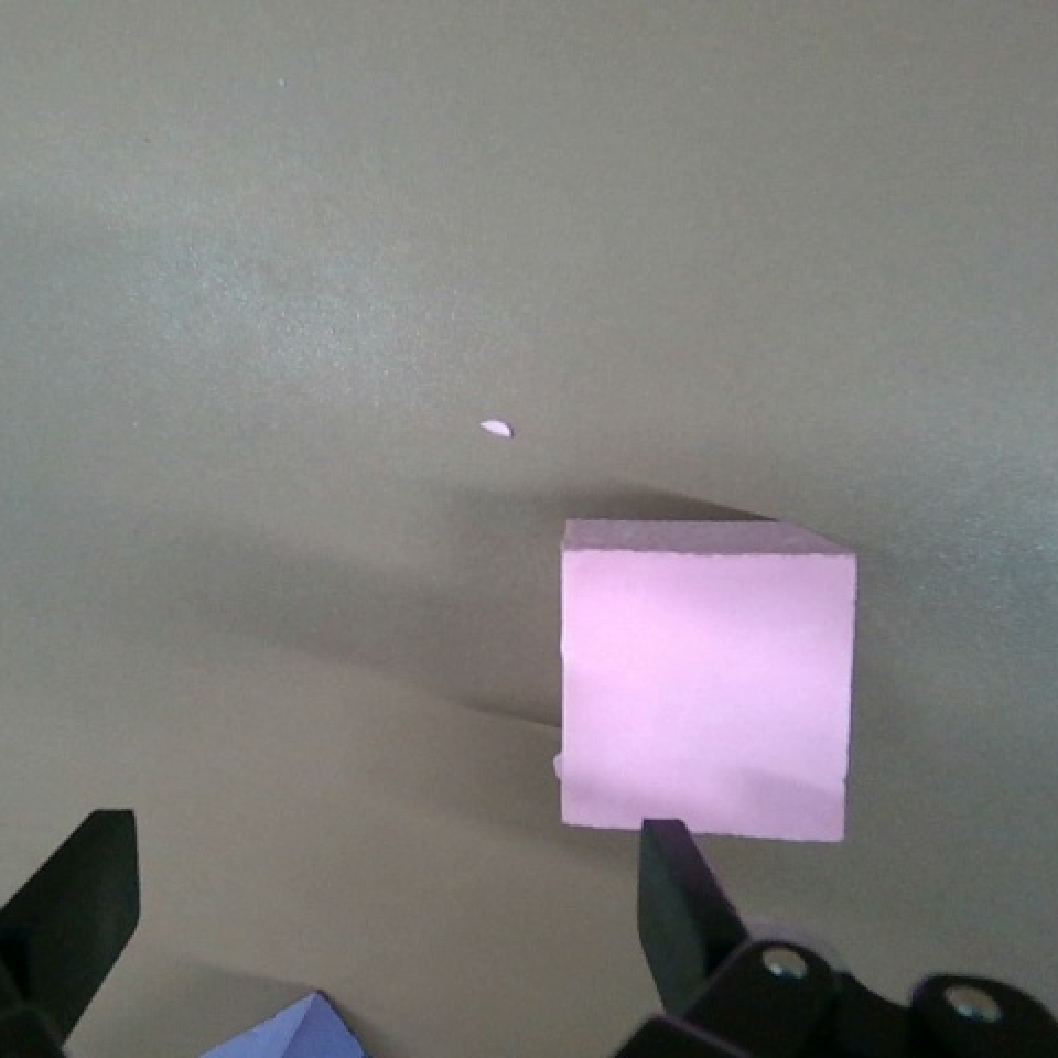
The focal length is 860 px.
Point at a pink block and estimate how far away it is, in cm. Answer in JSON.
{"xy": [708, 629], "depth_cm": 17.7}
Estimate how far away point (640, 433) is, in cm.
23.2
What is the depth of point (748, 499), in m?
0.23
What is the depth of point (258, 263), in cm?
24.4
